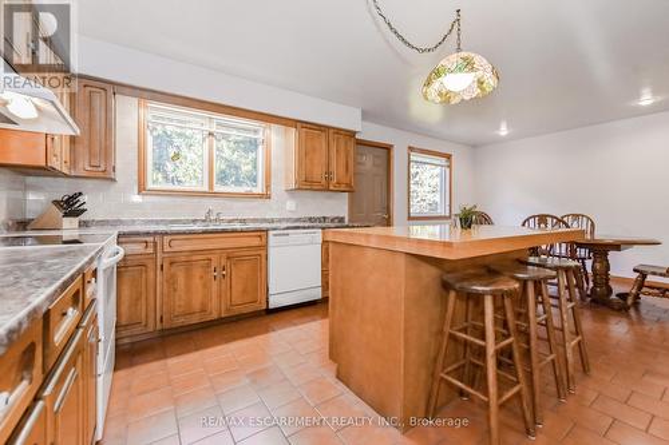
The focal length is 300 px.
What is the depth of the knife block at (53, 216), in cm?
219.3
